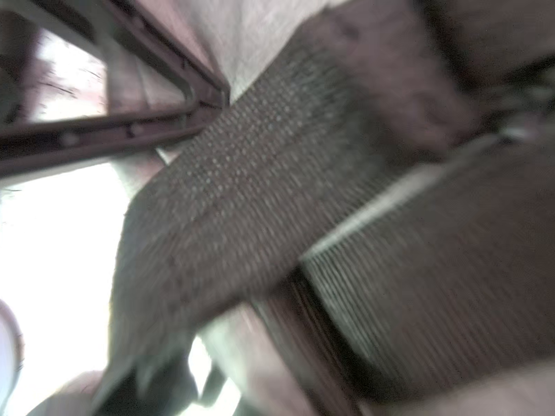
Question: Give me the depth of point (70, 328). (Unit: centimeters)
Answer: 13.1 cm.

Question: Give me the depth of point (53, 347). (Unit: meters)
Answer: 0.132 m.

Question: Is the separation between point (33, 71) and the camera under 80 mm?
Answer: No.

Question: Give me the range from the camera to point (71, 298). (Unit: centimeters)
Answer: 13.3 cm.

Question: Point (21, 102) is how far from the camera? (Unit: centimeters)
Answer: 15.2 cm.

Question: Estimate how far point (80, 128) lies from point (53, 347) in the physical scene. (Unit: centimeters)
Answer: 14.0 cm.

